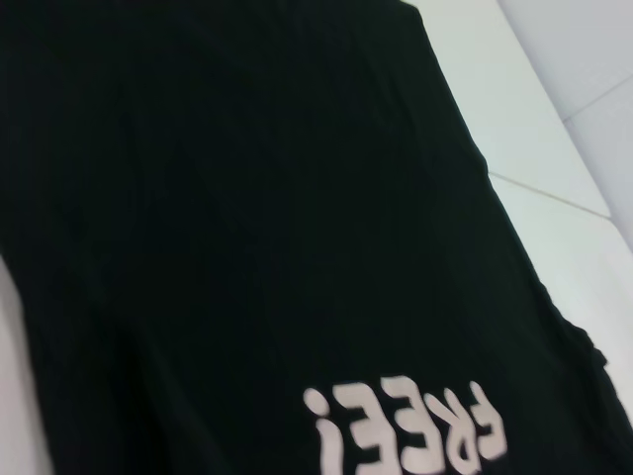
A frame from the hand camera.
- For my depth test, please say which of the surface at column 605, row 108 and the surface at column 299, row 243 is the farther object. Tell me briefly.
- That's the surface at column 605, row 108.
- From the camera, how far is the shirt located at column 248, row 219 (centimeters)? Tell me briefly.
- The depth is 33.8 centimetres.
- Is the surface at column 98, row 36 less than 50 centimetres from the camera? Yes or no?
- yes
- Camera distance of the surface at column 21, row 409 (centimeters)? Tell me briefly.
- 21.2 centimetres, roughly.
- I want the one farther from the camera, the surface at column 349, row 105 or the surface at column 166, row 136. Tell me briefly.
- Farther: the surface at column 349, row 105
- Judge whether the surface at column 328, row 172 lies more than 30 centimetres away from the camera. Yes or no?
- yes
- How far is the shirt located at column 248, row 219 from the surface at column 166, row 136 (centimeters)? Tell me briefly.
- I get 6.3 centimetres.
